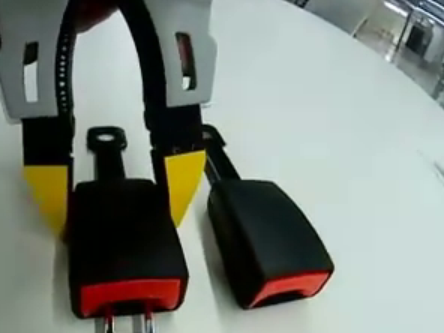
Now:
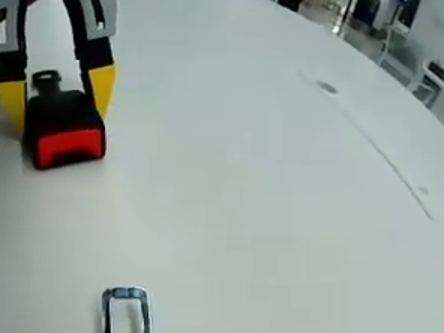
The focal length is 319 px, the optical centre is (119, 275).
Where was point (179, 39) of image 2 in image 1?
[314, 90]
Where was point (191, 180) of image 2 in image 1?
[380, 315]
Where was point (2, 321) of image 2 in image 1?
out of view
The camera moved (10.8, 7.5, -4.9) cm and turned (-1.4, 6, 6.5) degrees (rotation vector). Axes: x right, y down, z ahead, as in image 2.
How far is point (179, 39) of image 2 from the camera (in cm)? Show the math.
Same point in image 1: (314, 90)
Lens distortion: too large to triangulate
Estimated depth ~ 38.2 cm
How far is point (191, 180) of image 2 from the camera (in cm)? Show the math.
Same point in image 1: (380, 315)
Lens distortion: too large to triangulate
Estimated depth ~ 22.8 cm
